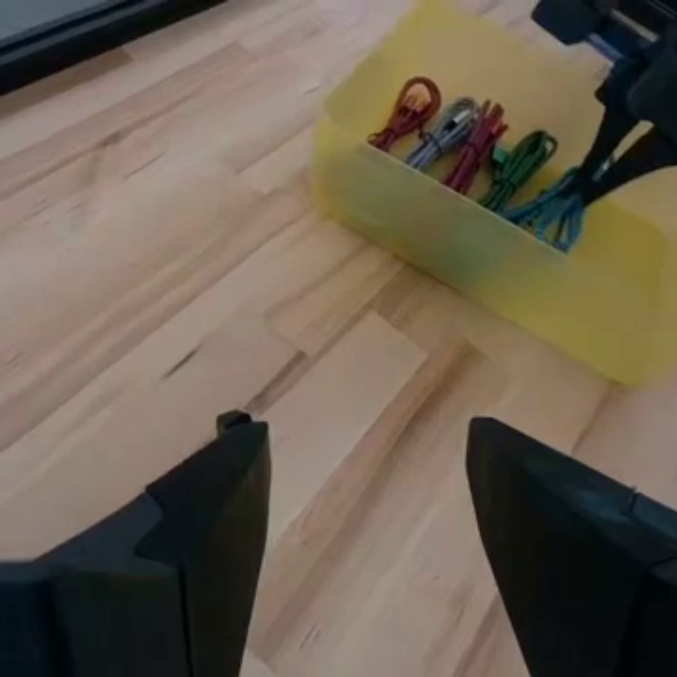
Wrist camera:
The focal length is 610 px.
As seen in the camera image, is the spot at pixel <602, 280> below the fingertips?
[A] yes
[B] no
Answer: B
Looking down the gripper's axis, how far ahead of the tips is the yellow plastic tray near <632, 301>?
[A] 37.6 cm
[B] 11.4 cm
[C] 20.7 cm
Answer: C
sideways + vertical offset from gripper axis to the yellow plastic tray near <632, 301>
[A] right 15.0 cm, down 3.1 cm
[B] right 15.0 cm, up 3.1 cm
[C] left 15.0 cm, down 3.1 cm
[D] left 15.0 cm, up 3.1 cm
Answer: A
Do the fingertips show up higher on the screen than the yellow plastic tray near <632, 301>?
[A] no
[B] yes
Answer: A
